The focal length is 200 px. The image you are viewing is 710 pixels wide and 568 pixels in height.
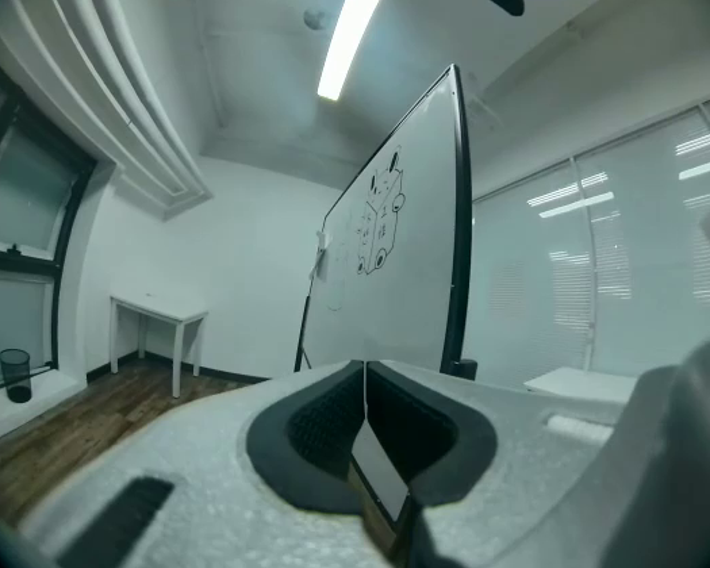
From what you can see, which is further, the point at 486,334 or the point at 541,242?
the point at 486,334

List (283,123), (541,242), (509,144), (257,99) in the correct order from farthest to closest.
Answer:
(283,123) → (257,99) → (509,144) → (541,242)

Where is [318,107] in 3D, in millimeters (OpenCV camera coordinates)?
(-515, -2344, 2143)

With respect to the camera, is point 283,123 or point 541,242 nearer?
point 541,242

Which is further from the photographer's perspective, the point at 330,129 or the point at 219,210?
the point at 330,129

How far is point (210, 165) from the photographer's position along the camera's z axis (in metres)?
2.03

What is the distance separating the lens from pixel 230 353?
6.950 ft

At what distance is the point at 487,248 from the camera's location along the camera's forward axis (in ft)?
5.83

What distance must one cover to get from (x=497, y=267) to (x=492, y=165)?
3.953 feet

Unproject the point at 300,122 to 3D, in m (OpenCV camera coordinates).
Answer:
(-0.799, -2.285, 2.357)

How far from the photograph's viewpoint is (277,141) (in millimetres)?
2380

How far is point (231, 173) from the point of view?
6.976 feet

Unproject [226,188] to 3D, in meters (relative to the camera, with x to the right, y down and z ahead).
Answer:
(-1.583, -1.131, 2.109)

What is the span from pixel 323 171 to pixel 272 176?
2.346 ft

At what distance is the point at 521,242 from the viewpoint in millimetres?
1471

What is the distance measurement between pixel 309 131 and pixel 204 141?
146.6 cm

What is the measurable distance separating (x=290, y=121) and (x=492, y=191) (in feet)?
9.26

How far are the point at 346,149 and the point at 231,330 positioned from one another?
2.91 meters

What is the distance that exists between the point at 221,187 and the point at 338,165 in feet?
5.29

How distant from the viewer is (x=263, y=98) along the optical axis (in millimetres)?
1899

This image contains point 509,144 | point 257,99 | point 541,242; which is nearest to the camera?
point 541,242

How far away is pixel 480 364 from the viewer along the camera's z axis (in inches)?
64.74

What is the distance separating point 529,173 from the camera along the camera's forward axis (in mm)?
1382
